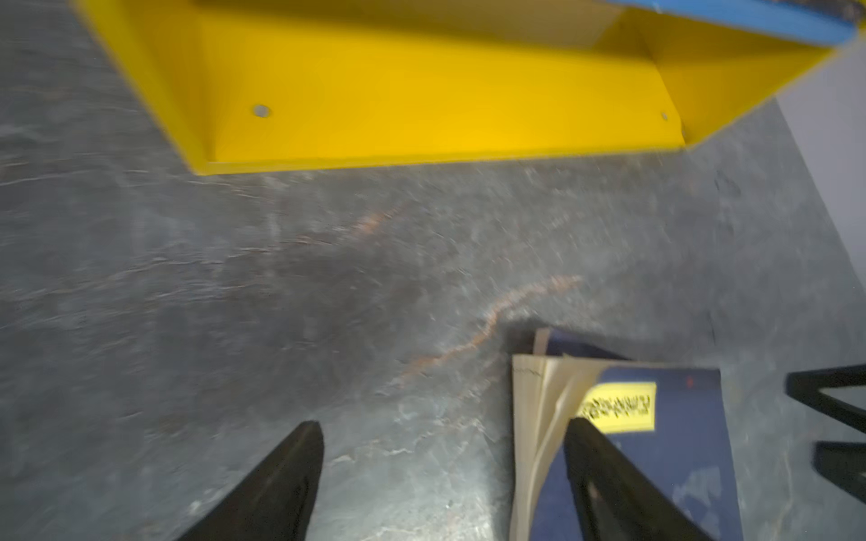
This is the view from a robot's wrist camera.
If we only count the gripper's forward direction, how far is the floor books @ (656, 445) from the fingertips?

Roughly 3.0 inches.

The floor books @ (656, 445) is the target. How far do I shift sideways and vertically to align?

Shift it 6.1 inches right and 4.5 inches down.

